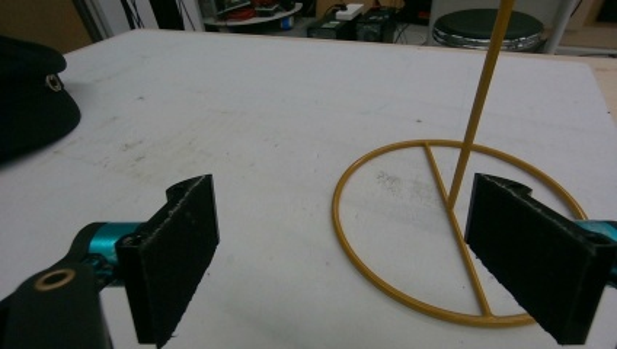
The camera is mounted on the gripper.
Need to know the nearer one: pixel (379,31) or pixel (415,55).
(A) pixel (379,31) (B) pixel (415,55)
B
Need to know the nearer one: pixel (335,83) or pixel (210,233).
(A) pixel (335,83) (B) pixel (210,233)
B
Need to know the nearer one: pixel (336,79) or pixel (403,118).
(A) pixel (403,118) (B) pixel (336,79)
A
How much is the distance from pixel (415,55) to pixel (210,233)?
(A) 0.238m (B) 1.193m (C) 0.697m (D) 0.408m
D
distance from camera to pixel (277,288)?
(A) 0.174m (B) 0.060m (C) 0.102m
A
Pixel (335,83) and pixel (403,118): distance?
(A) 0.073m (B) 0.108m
B
